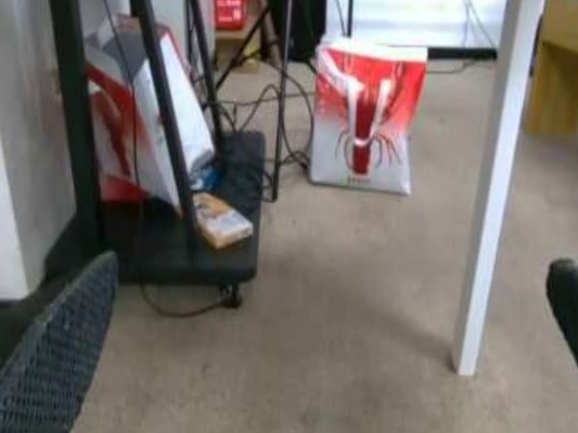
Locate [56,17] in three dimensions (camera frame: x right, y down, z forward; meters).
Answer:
(-0.399, -0.256, 0.909)

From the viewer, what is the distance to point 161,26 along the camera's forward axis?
3.495ft

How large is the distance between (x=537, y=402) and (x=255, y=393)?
1.487 ft

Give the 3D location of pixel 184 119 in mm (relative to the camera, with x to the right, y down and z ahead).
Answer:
(-214, -150, 1093)

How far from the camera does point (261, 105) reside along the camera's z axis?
212.1 cm

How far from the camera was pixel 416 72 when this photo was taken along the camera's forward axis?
137.9cm

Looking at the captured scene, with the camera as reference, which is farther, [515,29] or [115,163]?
[115,163]

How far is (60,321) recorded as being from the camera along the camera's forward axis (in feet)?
0.277

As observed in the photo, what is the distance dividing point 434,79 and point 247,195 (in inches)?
61.38

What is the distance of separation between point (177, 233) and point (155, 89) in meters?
0.243

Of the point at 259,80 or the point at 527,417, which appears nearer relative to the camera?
the point at 527,417

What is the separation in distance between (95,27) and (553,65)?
1.523m

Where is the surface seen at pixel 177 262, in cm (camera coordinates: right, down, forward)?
(-21.6, 6.8, 102.2)

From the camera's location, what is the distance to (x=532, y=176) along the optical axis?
1.596 m

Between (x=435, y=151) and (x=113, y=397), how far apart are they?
49.26 inches

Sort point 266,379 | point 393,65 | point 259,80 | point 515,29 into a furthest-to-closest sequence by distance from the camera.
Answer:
point 259,80 → point 393,65 → point 266,379 → point 515,29

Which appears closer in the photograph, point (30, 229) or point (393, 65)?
point (30, 229)

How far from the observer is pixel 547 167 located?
1.665 meters

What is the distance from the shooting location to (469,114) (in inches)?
82.13

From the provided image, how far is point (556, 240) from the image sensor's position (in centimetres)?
126.6

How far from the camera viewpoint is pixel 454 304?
1.054 m

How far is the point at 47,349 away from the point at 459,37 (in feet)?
9.741

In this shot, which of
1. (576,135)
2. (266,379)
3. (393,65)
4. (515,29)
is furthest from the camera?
(576,135)
